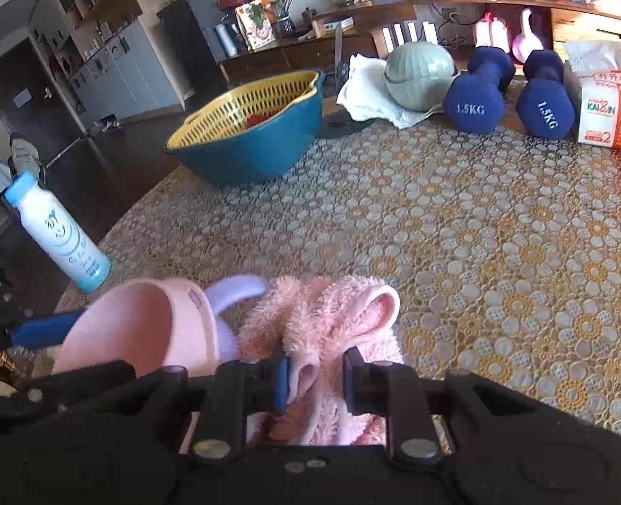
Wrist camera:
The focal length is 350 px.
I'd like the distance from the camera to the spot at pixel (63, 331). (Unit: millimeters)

I'd estimate 159 mm.

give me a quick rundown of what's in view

A black gripper is holding a fluffy pink cloth next to a pink cup with a lilac handle, over a table with a flower-patterned cover. Also on the table are a white and blue bottle, a blue basin with a yellow basket in it, a pale green ribbed round object on a white cloth, and two dumbbells. Cabinets and a dark door are visible in the background.

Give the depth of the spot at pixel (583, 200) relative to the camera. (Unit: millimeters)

Roughly 224 mm from the viewpoint.

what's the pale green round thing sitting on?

a white cloth

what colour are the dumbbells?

dark blue

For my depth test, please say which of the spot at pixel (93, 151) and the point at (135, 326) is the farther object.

Probably the spot at pixel (93, 151).

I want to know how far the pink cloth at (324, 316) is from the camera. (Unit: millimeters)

It's 131 mm away.

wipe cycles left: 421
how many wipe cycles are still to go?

There are 421 wipe cycles left.

